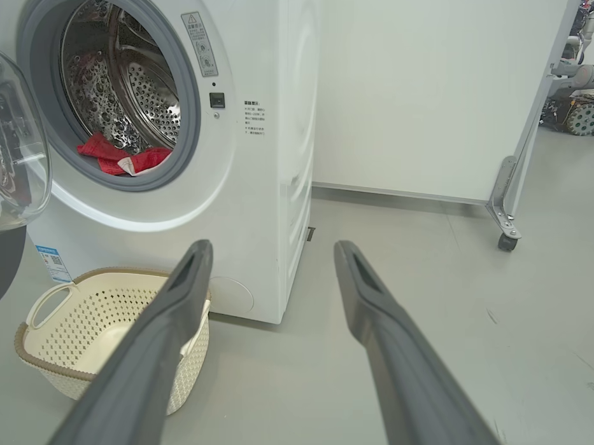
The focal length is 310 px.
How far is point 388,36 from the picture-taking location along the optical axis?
0.877 meters

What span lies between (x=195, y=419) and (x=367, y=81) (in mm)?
926

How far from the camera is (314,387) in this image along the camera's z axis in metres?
0.561

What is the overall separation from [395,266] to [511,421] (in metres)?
0.421

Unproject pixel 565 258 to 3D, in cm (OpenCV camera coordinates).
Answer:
(75.2, 10.3, 95.4)

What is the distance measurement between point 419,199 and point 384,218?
0.703 ft

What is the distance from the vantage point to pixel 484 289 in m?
0.827

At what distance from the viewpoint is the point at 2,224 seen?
330 millimetres

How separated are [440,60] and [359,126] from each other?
10.04 inches

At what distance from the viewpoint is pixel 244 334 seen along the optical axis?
649mm

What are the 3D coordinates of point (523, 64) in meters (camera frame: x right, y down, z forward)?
(0.557, -0.390, 0.856)

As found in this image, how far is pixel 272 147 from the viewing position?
1.477 feet

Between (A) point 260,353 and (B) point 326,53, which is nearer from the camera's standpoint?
(A) point 260,353

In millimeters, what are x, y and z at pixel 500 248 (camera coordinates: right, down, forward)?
(588, 78, 980)

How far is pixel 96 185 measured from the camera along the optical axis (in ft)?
1.814

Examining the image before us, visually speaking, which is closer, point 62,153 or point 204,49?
point 204,49

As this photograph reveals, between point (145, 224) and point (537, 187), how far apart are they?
1502 millimetres

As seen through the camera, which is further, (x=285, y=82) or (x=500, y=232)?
(x=500, y=232)

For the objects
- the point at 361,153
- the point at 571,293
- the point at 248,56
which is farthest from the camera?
the point at 361,153

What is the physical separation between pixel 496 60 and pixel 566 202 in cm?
72.4

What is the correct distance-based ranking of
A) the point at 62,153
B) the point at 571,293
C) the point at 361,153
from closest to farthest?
the point at 62,153, the point at 571,293, the point at 361,153

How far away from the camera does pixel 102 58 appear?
583 millimetres

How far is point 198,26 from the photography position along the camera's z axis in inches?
15.82
